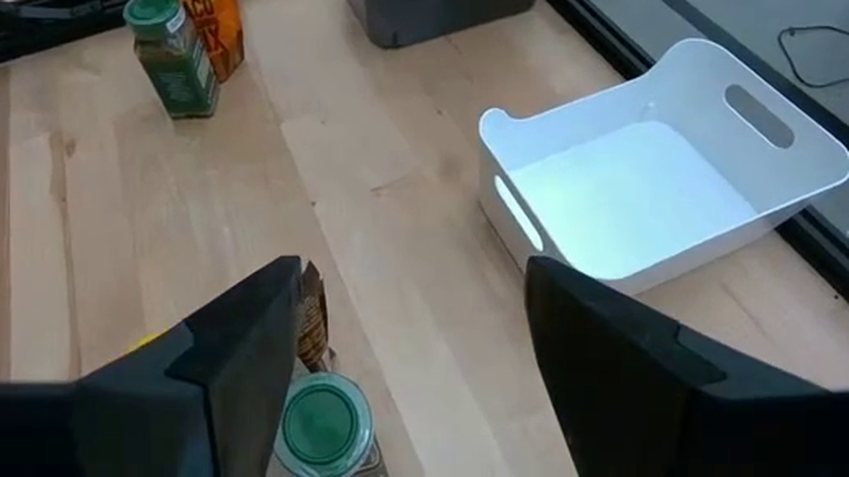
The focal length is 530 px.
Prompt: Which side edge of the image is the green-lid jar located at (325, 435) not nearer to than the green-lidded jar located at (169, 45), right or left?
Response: left

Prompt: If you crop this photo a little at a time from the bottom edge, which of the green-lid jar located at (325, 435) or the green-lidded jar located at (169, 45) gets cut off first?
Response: the green-lid jar

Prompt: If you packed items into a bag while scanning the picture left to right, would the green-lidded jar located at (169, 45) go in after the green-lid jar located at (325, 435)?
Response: no

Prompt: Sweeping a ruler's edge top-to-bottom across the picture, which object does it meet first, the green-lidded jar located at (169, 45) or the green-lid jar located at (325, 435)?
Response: the green-lidded jar

